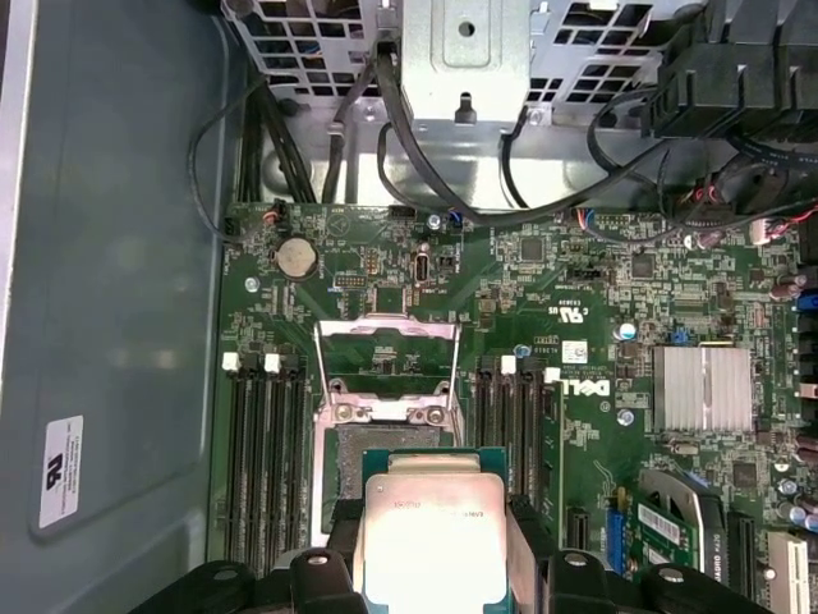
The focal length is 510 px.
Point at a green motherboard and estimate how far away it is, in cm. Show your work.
Position in the image: (560, 314)
Edges: (217, 388), (794, 390)
Size in the image = √((794 - 217)² + (390 - 388)²) = 577 px
Actual size ≈ 29.7 cm
Depth = focal length × actual size / size in the image = 510 × 29.7 / 577 = 26.3 cm
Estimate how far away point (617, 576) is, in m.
0.107
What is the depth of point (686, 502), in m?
0.195
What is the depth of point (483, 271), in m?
0.266
